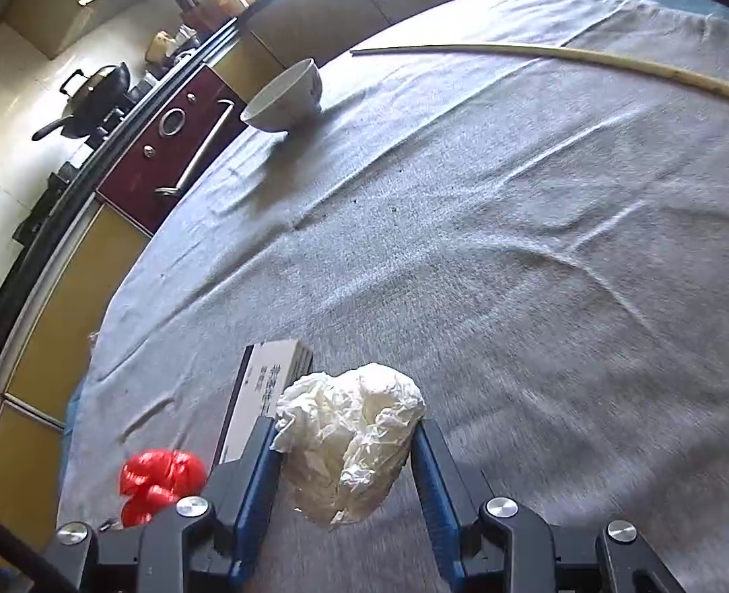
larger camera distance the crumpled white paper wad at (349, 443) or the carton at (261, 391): carton
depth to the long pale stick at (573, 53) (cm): 25.1
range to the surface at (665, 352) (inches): 5.0
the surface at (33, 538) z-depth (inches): 15.9
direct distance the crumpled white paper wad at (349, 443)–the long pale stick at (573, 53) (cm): 31.8
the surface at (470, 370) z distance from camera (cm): 17.7
